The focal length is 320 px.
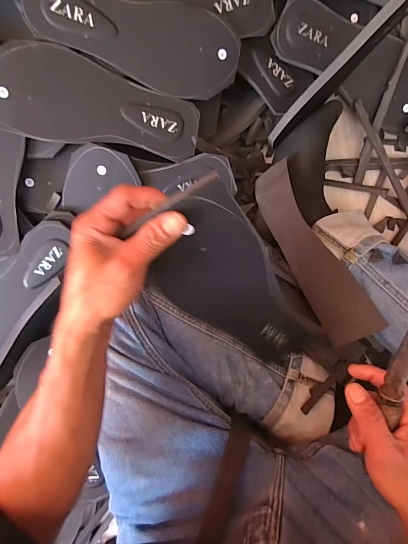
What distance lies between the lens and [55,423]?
26.9cm

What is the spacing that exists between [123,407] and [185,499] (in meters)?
0.124

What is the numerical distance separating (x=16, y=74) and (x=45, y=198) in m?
0.145

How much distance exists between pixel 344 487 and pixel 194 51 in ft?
1.781

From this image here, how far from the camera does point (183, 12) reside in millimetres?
383

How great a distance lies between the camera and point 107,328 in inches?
10.84

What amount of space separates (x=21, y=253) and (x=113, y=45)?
0.282m

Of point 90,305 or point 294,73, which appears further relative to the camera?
point 294,73

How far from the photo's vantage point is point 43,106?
382 millimetres

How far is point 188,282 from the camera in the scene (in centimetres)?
29.8

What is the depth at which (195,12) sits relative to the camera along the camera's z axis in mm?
386

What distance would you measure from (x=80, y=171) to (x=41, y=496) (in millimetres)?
348

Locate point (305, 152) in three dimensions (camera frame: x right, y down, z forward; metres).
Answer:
(0.142, -0.167, 0.449)

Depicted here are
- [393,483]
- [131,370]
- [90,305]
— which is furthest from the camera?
[131,370]

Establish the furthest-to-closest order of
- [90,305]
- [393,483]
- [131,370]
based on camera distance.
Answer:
[131,370] > [393,483] > [90,305]

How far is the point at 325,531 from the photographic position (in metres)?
0.345

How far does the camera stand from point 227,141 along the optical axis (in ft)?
1.565

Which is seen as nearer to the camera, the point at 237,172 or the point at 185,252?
the point at 185,252

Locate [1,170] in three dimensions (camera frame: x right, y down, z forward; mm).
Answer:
(-241, -122, 390)

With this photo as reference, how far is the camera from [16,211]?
411 mm

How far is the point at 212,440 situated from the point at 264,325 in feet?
0.512

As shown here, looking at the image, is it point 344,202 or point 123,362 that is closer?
point 123,362

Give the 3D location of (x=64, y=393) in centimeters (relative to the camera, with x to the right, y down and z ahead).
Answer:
(-11.2, 9.7, 26.2)
